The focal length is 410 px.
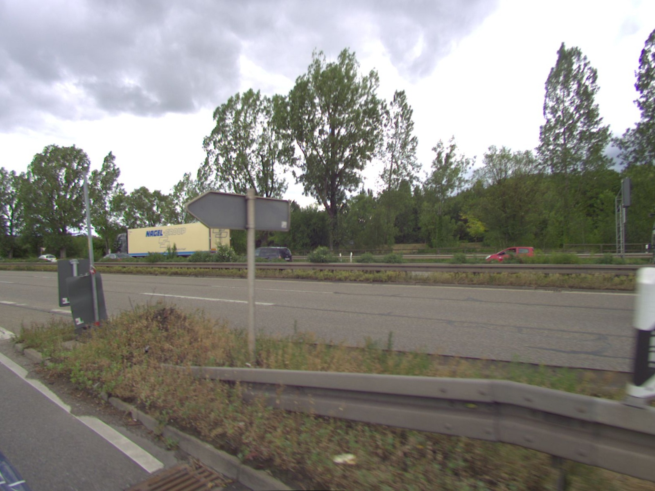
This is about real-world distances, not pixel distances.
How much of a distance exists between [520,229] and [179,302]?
115ft

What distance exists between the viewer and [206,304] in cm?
1144

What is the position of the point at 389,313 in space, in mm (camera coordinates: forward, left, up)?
(9333, -1402, -1488)

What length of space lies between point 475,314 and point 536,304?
7.89ft

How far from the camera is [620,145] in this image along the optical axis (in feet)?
116

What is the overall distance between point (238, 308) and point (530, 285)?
966cm

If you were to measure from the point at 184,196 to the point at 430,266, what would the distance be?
56940 mm

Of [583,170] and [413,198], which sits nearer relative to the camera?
[583,170]

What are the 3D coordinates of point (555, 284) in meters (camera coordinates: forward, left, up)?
(13.64, -7.37, -1.22)

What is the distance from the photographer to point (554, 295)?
12309 mm

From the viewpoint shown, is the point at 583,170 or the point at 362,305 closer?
the point at 362,305

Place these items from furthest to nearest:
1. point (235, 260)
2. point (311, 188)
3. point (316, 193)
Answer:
point (316, 193) → point (311, 188) → point (235, 260)

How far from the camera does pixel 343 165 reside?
45.2m

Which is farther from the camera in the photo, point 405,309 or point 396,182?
point 396,182

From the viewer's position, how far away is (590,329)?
7.08 metres

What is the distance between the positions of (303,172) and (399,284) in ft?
115

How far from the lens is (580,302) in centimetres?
1073

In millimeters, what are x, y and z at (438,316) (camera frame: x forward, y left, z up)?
(8730, -2331, -1454)

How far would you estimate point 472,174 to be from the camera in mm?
41837

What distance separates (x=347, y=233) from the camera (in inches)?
1877

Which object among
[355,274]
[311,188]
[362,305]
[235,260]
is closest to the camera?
[362,305]

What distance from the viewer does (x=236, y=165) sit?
49.1 metres

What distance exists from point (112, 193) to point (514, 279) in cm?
7657
